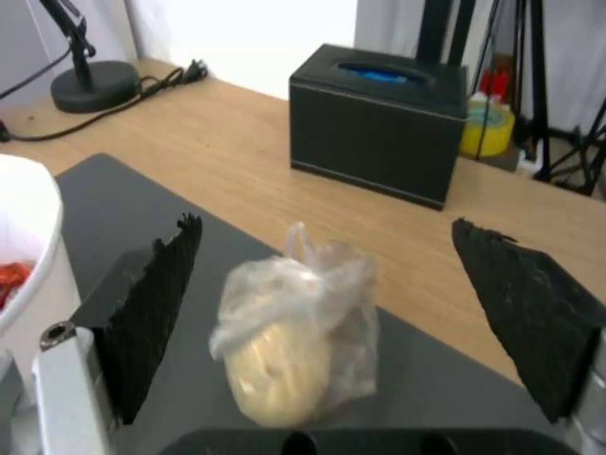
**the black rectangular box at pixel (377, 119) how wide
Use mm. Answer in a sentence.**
It measures about 195mm.

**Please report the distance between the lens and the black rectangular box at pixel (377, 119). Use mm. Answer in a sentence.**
I'd say 352mm.

